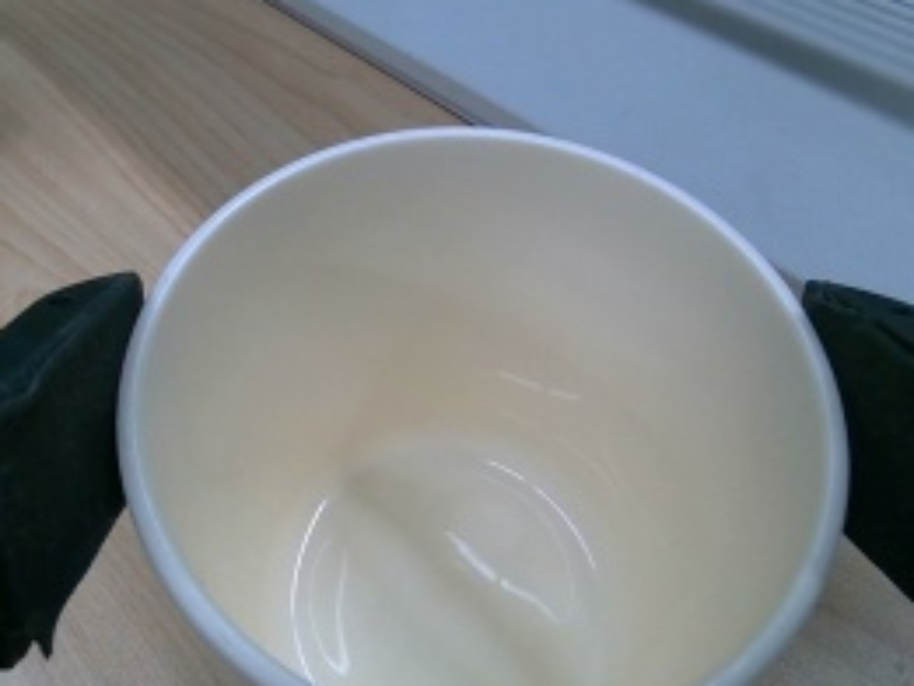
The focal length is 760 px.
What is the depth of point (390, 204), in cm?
11.2
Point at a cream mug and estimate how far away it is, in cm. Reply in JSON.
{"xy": [481, 435], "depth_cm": 14.4}
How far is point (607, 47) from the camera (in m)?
0.25
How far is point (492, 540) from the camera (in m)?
0.14
